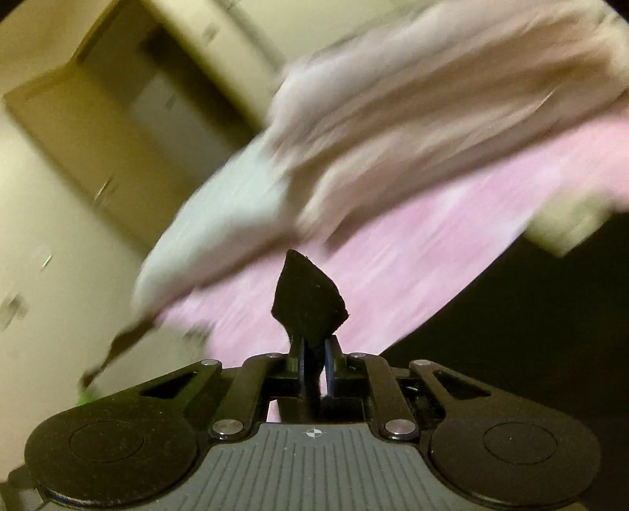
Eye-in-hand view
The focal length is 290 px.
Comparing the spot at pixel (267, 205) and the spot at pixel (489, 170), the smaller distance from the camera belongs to the spot at pixel (489, 170).
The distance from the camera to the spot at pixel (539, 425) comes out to 45 millimeters.
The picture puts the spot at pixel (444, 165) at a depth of 404 millimeters.
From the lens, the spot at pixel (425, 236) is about 367 millimeters away.
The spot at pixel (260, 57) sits 1405 millimeters from the camera.
